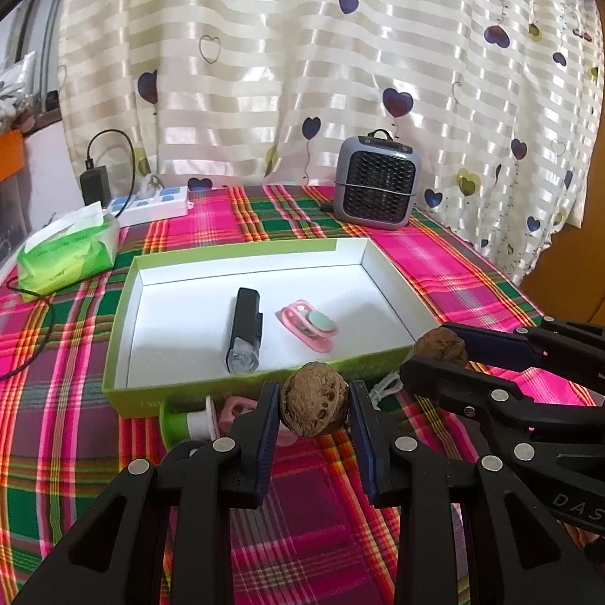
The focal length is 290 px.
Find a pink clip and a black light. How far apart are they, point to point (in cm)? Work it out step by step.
Pink clip: pixel (309, 323), depth ~ 21.4 cm
Black light: pixel (245, 331), depth ~ 19.3 cm
Offset in the image plane ~ 4.4 cm
Depth offset = 21.4 - 19.3 = 2.1 cm
Straight-line distance = sqrt(offset in the image plane**2 + depth offset**2) = sqrt(4.4**2 + 2.1**2) = 4.9 cm
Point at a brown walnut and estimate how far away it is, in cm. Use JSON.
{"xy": [315, 399], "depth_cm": 10.4}
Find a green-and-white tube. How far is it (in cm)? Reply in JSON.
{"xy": [185, 424], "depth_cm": 13.9}
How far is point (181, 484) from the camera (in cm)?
6.3
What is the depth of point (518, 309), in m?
0.311
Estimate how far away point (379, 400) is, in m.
0.191
